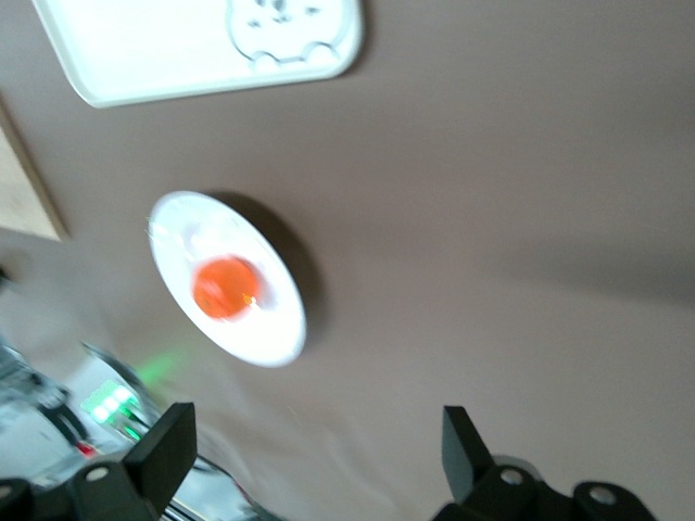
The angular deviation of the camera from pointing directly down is 44°.
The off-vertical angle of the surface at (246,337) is 72°.
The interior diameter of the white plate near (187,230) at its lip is 212 millimeters.
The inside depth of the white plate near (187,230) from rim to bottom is 19 millimeters.
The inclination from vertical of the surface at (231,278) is 15°.
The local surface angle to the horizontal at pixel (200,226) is 16°.
